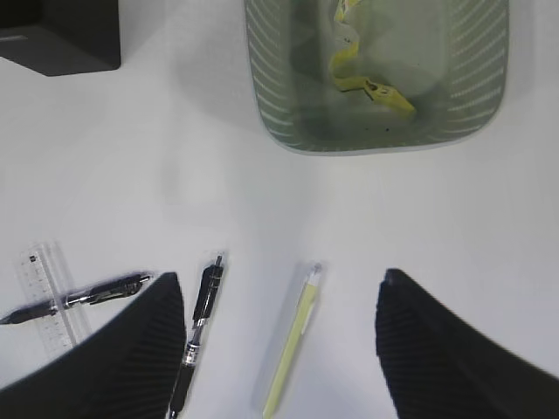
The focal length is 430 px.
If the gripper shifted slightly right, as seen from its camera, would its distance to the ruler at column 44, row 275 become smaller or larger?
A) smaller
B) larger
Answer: B
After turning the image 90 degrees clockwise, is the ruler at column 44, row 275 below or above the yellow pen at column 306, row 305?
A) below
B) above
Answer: B
